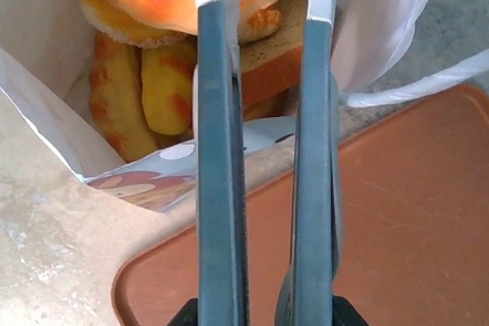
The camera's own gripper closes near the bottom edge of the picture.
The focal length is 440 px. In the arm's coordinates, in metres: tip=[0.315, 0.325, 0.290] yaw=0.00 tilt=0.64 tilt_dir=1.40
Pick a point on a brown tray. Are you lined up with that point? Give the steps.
Brown tray: at (465, 269)
Spot straight below the gripper: (266, 319)
Error right in the image ≈ 0.211 m
Error up in the image ≈ -0.012 m (measured parallel to the ground, though from here the point appears above the landing spot)
Image right, in the arm's axes = (cos(yaw), sin(yaw)) = (cos(0.00), sin(0.00)) = (1.000, 0.000)
Image up, in the arm's axes = (-sin(yaw), cos(yaw)) = (0.000, 1.000)
Move = error right × image right + error up × image up = 0.211 × (1.000, 0.000) + (-0.012) × (0.000, 1.000) = (0.211, -0.012) m
Target = tip + move = (0.315, 0.325) + (0.211, -0.012) = (0.526, 0.313) m
Distance to move = √(0.211² + (-0.012)²) = 0.211 m
Lined up (within 0.02 m)? 0.211 ≥ 0.02, so no
